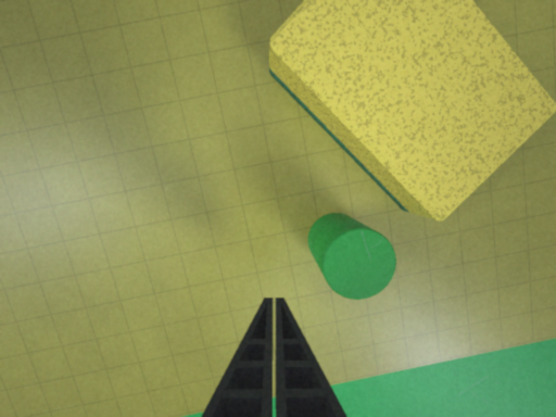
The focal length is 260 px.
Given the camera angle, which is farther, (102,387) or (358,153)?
(102,387)

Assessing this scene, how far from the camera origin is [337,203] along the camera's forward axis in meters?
0.132

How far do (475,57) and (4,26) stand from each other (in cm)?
19.8

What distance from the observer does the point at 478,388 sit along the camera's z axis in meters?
0.152

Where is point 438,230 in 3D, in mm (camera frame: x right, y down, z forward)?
(85, 12, 136)

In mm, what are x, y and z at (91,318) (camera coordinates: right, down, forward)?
(-98, 58, 136)

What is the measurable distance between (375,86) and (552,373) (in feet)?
0.655

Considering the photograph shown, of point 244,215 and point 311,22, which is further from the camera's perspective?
point 244,215

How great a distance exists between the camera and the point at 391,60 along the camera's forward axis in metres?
0.095

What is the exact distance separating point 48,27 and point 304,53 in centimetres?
11.8

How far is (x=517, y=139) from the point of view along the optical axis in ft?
0.332

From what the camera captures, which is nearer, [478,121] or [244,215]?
[478,121]

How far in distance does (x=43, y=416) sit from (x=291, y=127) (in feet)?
0.680

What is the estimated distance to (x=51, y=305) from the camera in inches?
5.26

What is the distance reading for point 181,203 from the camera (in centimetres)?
12.9

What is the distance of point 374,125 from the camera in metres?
0.098

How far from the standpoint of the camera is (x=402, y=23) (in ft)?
0.307
